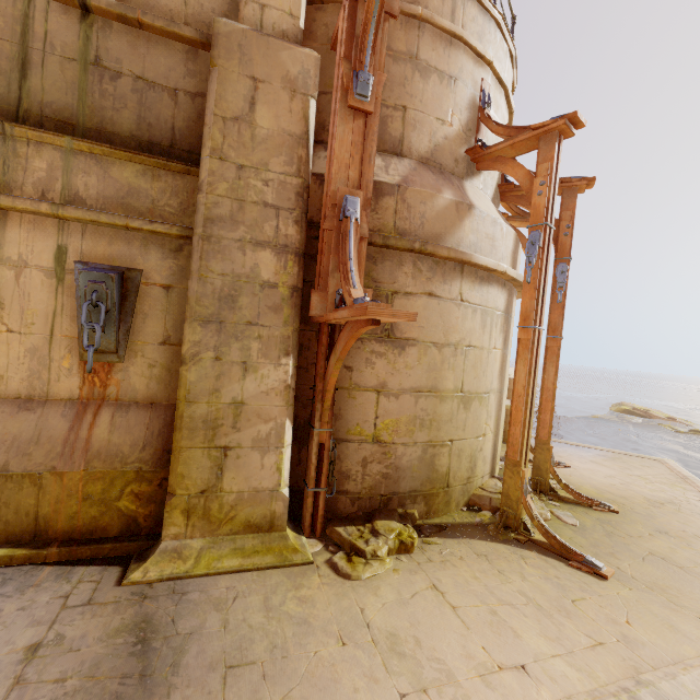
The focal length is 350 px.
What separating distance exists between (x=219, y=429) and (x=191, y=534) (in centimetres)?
96

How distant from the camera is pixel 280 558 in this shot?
328cm

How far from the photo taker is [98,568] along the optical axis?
118 inches

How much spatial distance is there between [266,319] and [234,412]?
0.96 metres

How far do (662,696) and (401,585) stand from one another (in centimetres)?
179

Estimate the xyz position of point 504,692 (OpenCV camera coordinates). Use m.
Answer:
(0.98, 2.18, 2.23)

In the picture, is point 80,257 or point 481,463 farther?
point 481,463

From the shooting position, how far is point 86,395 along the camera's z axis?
3467mm

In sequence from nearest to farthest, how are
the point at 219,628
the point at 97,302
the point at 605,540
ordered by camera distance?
1. the point at 219,628
2. the point at 97,302
3. the point at 605,540

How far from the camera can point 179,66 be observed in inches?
148

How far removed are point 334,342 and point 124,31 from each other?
384 centimetres

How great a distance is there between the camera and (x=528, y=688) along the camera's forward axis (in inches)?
89.4

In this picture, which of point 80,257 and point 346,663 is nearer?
point 346,663

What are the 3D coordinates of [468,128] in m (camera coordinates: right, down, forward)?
(1.66, -3.10, 4.90)

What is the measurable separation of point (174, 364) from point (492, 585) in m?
3.80

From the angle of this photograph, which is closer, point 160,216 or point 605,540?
point 160,216

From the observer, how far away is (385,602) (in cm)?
292

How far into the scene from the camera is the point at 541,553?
387 centimetres

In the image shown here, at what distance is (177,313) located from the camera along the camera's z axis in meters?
3.69

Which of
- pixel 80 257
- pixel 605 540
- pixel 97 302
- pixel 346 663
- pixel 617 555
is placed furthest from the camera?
pixel 605 540

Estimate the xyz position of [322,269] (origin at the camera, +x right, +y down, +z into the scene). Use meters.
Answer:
(-0.29, -0.85, 3.68)

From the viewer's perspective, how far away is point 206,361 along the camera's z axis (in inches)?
131

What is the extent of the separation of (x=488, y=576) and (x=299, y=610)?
6.08ft
